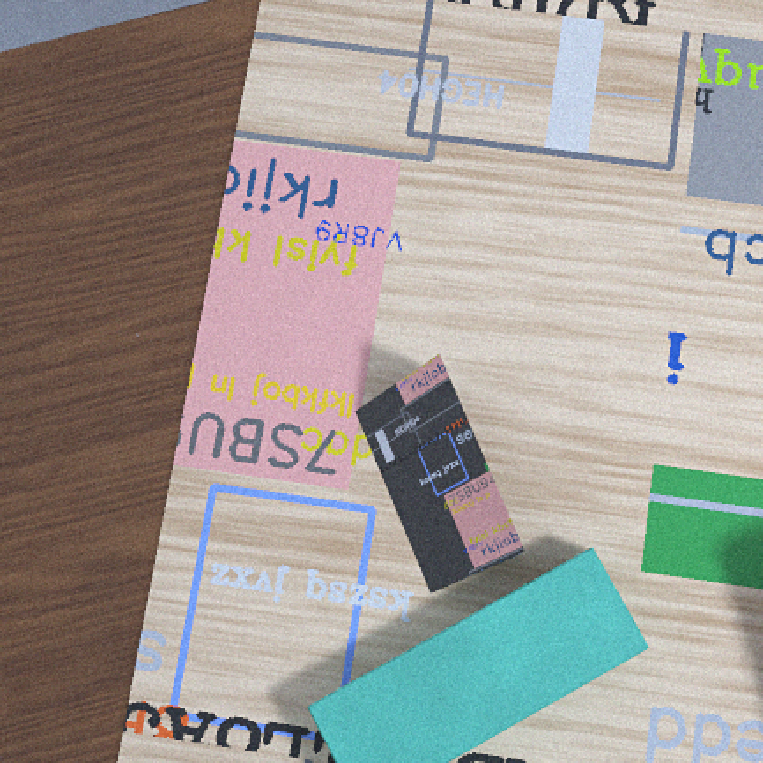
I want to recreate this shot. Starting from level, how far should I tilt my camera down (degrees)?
79
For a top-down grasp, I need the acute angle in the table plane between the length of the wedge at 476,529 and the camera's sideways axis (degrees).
68
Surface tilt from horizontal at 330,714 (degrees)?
0
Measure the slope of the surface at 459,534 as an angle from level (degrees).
46
